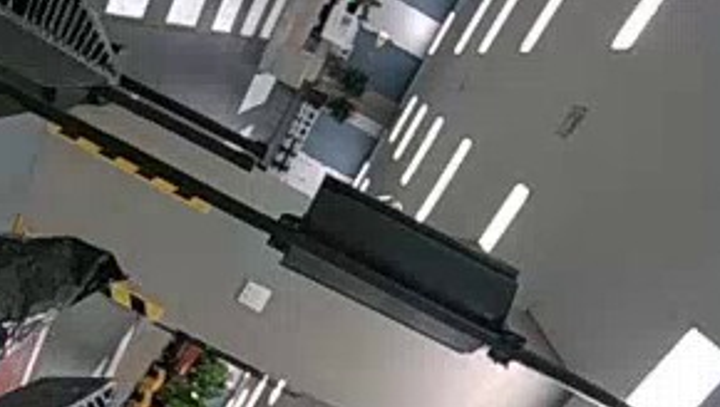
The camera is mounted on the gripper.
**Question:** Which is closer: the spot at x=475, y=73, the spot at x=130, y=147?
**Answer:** The spot at x=130, y=147.

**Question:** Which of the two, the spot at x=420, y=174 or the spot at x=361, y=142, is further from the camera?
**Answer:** The spot at x=361, y=142.

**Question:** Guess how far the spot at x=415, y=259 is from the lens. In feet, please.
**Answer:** Roughly 5.5 ft.

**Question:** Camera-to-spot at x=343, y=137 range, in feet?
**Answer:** Roughly 44.5 ft.

